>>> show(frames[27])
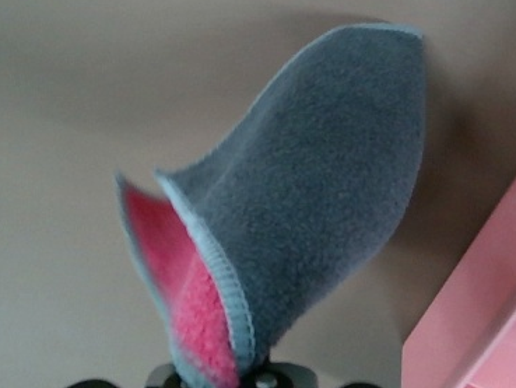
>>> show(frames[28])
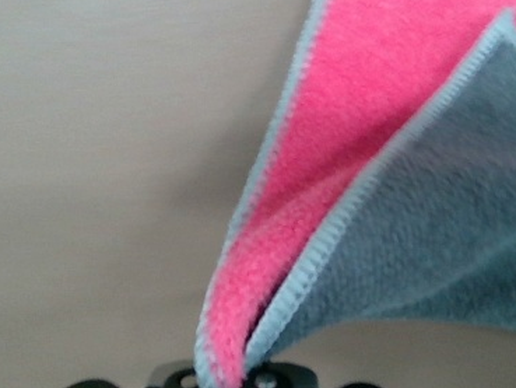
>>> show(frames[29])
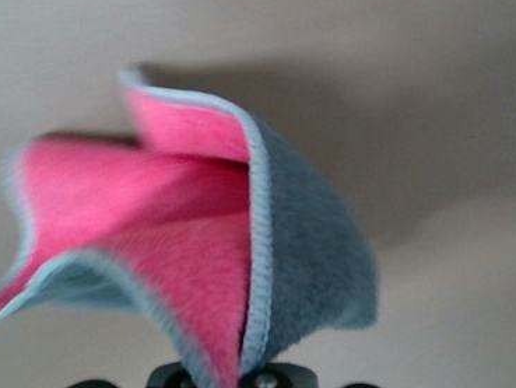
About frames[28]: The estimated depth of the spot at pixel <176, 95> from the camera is 19.2 centimeters.
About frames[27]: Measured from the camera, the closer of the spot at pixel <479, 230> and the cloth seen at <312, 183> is the cloth seen at <312, 183>.
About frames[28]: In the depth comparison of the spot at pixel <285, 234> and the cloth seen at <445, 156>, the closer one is the spot at pixel <285, 234>.
